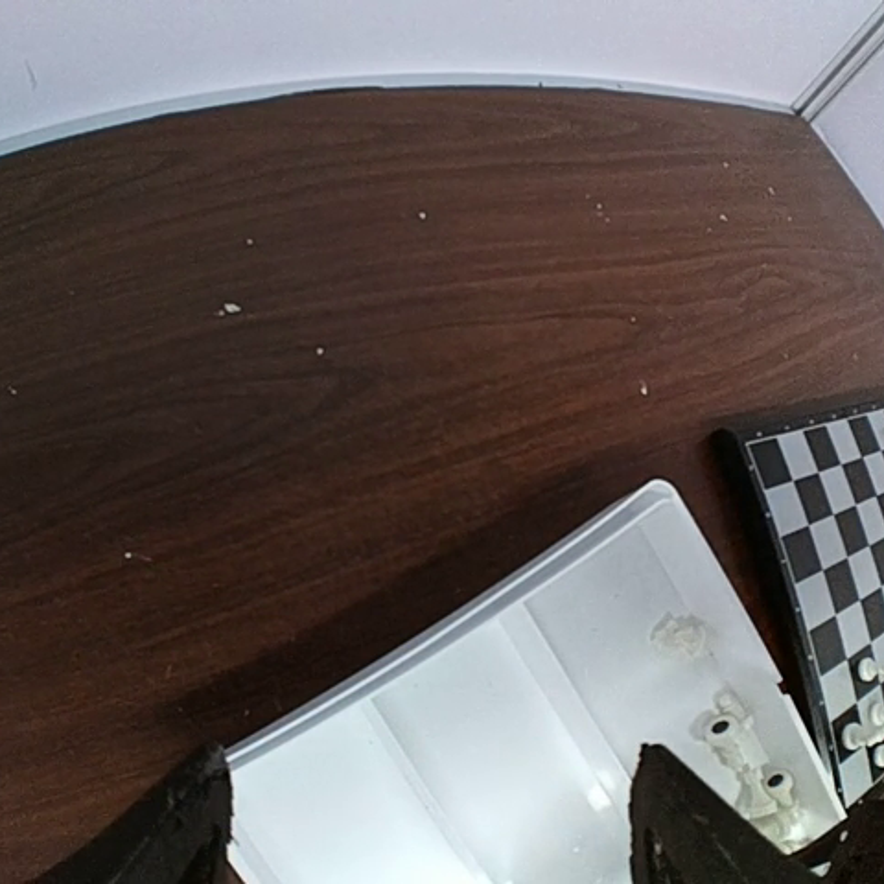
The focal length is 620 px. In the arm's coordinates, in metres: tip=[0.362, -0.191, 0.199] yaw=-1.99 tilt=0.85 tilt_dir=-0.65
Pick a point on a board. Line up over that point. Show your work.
Board: at (835, 479)
Spot straight below the gripper: (327, 730)
Error right in the picture ≈ 0.341 m
Error up in the picture ≈ 0.147 m
Picture right, in the arm's axes = (cos(yaw), sin(yaw)) = (cos(-1.99), sin(-1.99)) = (-0.407, -0.913)
Picture up, in the arm's axes = (-sin(yaw), cos(yaw)) = (0.913, -0.407)
Move = error right × picture right + error up × picture up = 0.341 × (-0.407, -0.913) + 0.147 × (0.913, -0.407) = (-0.005, -0.371) m
Target = tip + move = (0.362, -0.191) + (-0.005, -0.371) = (0.357, -0.562) m
Length of the move = √((-0.005)² + (-0.371)²) = 0.371 m
Lined up before moving (within 0.02 m)? 0.371 ≥ 0.02, so no
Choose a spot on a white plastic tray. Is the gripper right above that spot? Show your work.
White plastic tray: at (470, 759)
Spot straight below the gripper: (327, 730)
Error right in the picture ≈ 0.067 m
Error up in the picture ≈ -0.014 m
Picture right, in the arm's axes = (cos(yaw), sin(yaw)) = (cos(-1.99), sin(-1.99)) = (-0.407, -0.913)
Picture up, in the arm's axes = (-sin(yaw), cos(yaw)) = (0.913, -0.407)
Move = error right × picture right + error up × picture up = 0.067 × (-0.407, -0.913) + (-0.014) × (0.913, -0.407) = (-0.040, -0.055) m
Target = tip + move = (0.362, -0.191) + (-0.040, -0.055) = (0.322, -0.246) m
Length of the move = √((-0.040)² + (-0.055)²) = 0.068 m
Lined up (within 0.02 m)? 0.068 ≥ 0.02, so no
